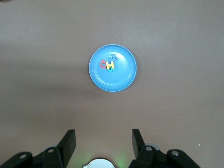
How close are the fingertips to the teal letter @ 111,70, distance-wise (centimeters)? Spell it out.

forty-three centimetres

